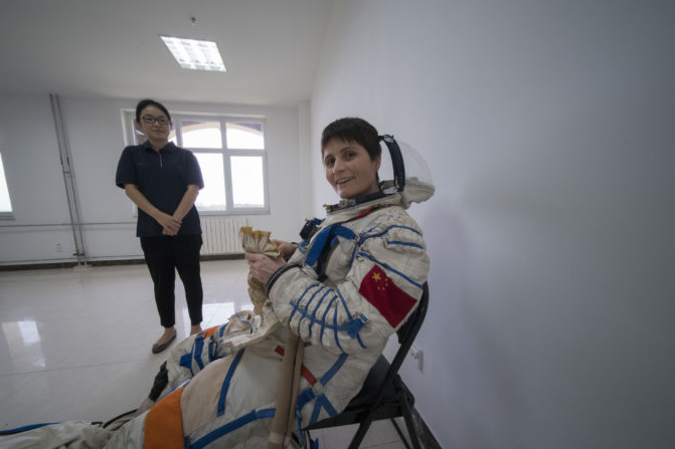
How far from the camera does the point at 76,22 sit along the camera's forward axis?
7.87 ft

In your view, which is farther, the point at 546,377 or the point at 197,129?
the point at 197,129

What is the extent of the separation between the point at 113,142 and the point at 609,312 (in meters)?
5.74

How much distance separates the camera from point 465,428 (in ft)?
2.67

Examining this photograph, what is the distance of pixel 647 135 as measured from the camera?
427 mm

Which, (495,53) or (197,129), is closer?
(495,53)

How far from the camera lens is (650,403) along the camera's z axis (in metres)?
0.42

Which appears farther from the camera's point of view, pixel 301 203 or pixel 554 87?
pixel 301 203

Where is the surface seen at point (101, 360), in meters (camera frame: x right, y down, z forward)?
(-1.66, 0.95, 1.55)

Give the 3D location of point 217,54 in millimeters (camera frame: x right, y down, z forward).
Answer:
(-1484, -2053, 3014)

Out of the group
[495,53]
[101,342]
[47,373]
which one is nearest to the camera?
[495,53]

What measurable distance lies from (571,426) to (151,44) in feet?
13.7

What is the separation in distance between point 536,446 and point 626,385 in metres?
0.29

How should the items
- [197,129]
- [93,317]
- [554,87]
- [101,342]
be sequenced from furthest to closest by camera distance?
[197,129]
[93,317]
[101,342]
[554,87]

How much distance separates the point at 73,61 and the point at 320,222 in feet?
14.1

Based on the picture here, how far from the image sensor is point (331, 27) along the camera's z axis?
246 centimetres

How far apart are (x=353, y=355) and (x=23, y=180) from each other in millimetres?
6275

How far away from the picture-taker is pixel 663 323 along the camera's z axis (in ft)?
1.34

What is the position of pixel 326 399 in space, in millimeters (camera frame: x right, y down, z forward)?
(-32, 460, 600)

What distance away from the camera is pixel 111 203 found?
4007 mm

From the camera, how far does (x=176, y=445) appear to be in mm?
582

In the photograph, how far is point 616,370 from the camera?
0.46m

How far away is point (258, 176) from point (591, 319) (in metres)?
4.70
